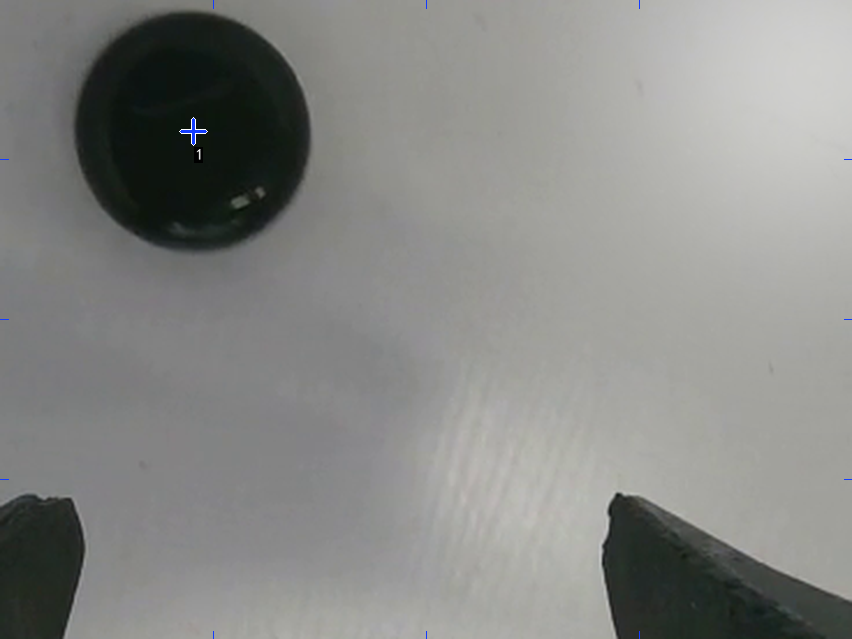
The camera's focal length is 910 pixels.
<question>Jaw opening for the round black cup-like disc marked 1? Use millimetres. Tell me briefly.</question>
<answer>Maybe 48 mm.</answer>
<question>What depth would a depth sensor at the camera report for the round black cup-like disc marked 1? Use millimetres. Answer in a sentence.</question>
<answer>That's 184 mm.</answer>
